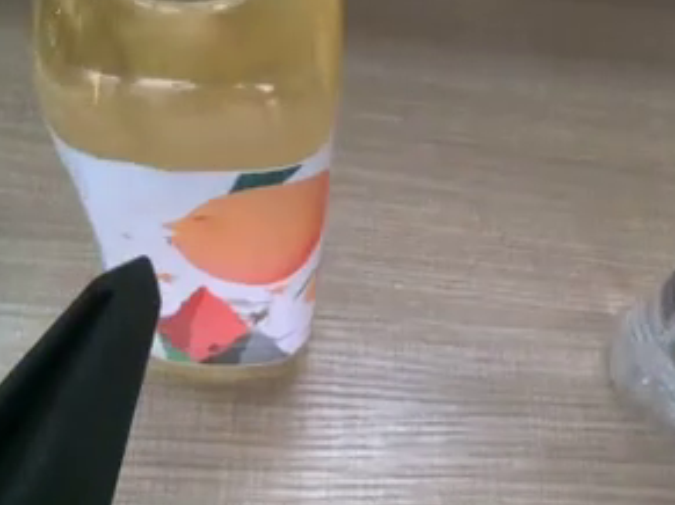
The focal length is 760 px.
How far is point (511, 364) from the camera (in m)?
0.300
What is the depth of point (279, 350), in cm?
26.7
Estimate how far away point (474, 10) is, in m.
0.383
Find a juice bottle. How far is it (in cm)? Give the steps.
Pixel: (191, 135)
Edge pixels: (54, 138), (332, 138)
Apparent size = 332 - 54 = 278 px
True size ≈ 6.0 cm
Distance from the camera = focal length × true size / apparent size = 760 × 6.0 / 278 = 16.4 cm
